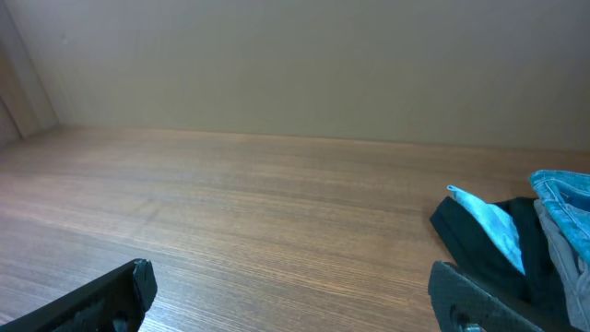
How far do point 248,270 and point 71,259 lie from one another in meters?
0.236

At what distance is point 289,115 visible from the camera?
0.652 meters

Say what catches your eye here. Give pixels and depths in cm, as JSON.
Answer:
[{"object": "jeans", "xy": [563, 195], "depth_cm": 35.1}]

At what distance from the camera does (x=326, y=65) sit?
57.3cm

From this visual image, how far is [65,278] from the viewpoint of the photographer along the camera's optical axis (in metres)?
0.353

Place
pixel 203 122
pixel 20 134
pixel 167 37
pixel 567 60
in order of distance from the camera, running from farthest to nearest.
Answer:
1. pixel 20 134
2. pixel 203 122
3. pixel 167 37
4. pixel 567 60

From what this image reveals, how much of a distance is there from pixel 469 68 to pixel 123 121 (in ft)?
2.728

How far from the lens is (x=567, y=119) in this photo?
0.490m

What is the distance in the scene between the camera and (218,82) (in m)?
0.667

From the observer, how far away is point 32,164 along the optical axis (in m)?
0.658

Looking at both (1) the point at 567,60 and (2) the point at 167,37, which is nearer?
(1) the point at 567,60

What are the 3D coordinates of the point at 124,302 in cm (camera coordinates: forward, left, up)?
(8.0, 4.5, -3.7)

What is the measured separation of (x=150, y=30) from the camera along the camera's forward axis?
66.0 cm

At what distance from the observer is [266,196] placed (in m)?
0.470

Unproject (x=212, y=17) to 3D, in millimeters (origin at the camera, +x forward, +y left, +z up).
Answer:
(599, 160, 298)

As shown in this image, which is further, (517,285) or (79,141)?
(79,141)

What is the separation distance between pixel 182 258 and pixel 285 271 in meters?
0.130

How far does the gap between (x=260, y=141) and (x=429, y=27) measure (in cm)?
38.4
